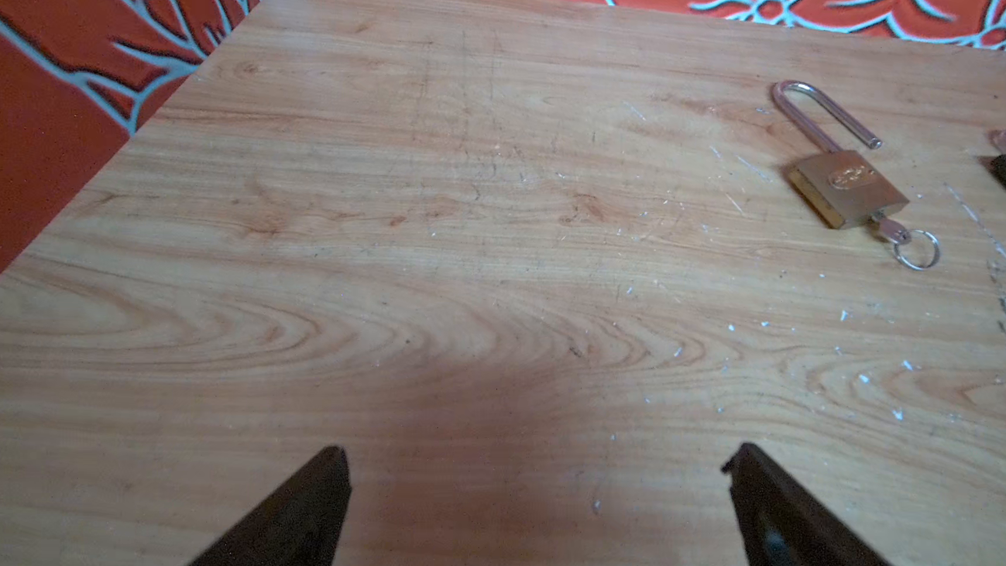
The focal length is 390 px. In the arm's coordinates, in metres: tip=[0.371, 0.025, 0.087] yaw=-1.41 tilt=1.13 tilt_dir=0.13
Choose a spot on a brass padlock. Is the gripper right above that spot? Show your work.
Brass padlock: pixel (847, 188)
Spot straight below the gripper: (523, 508)
Gap right in the image ≈ 0.198 m
Gap up in the image ≈ 0.153 m
Image right, in the arm's axes = (cos(yaw), sin(yaw)) = (cos(-1.41), sin(-1.41)) = (0.160, -0.987)
Image up, in the arm's axes = (-sin(yaw), cos(yaw)) = (0.987, 0.160)
Move = gap right · image right + gap up · image up = 0.198 · (0.160, -0.987) + 0.153 · (0.987, 0.160) = (0.183, -0.171) m
New position = tip + move = (0.371, 0.025) + (0.183, -0.171) = (0.554, -0.146) m
Distance to move = √(0.183² + (-0.171)²) = 0.250 m
Lined up (within 0.02 m)? 0.250 ≥ 0.02, so no
